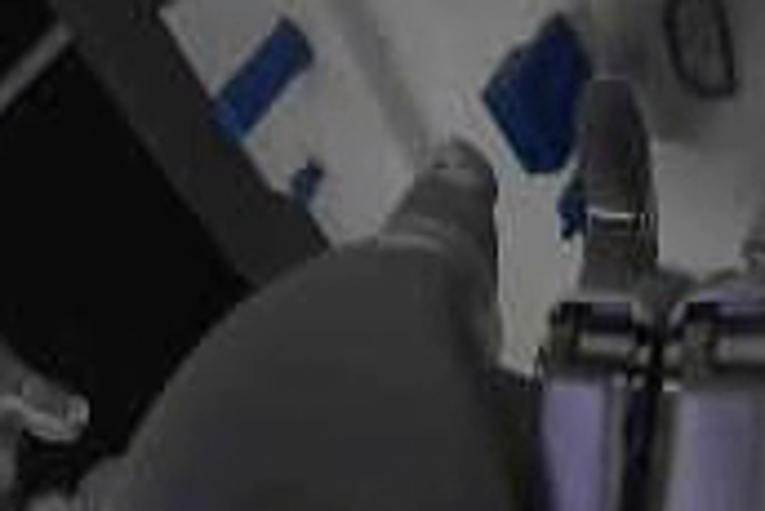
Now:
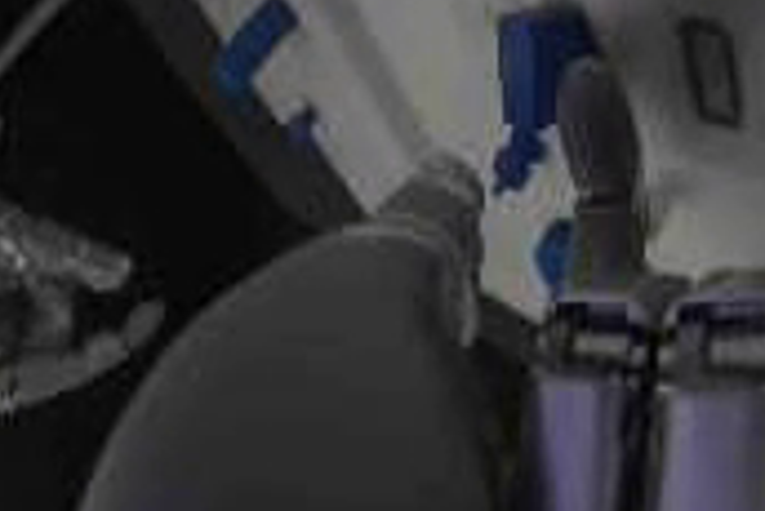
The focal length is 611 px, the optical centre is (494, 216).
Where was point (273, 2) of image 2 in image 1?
[282, 32]
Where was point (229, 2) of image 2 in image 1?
[224, 43]
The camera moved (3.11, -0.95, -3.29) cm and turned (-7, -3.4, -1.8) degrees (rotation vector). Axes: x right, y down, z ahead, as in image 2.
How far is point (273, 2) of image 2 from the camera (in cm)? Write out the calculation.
Same point in image 1: (282, 32)
Lens distortion: too large to triangulate
Depth by eye ≈ 23.3 cm
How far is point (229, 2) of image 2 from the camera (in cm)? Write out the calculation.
Same point in image 1: (224, 43)
Lens distortion: too large to triangulate
Depth by eye ≈ 28.7 cm
